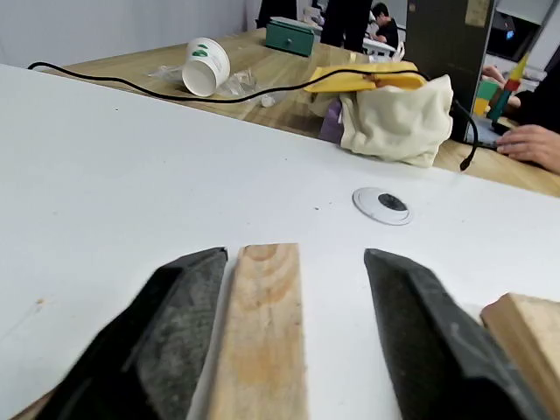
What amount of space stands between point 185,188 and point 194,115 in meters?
0.17

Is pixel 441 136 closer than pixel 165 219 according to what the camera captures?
No

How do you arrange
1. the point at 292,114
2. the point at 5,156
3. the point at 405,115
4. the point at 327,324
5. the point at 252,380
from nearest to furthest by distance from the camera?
the point at 252,380 < the point at 327,324 < the point at 5,156 < the point at 405,115 < the point at 292,114

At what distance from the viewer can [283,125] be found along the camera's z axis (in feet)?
1.29

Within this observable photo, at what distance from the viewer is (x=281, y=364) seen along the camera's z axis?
0.11m

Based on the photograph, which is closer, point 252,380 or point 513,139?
point 252,380

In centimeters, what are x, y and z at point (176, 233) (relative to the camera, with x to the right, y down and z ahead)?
(-7.7, 0.2, 18.3)

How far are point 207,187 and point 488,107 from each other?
3.107ft

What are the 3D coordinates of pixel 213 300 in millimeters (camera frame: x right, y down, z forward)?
(-24, 23, 85)

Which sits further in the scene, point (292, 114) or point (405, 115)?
point (292, 114)

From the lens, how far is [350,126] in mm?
343

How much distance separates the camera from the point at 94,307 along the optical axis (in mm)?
134

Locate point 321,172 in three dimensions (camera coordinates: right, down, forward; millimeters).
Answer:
(37, -63, 292)

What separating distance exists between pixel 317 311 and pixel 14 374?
140 millimetres

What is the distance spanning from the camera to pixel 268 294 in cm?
14.1

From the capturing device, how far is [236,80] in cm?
51.5

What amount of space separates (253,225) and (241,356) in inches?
4.20

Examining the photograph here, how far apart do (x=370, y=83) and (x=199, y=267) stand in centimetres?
35.4

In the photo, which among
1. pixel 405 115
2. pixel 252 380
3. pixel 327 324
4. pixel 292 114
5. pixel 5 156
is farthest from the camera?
pixel 292 114

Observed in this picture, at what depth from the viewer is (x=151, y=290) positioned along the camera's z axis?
6.6cm

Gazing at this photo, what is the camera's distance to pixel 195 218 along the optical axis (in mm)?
198

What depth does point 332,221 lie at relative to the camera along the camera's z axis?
8.95 inches

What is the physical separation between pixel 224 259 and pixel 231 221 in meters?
0.11
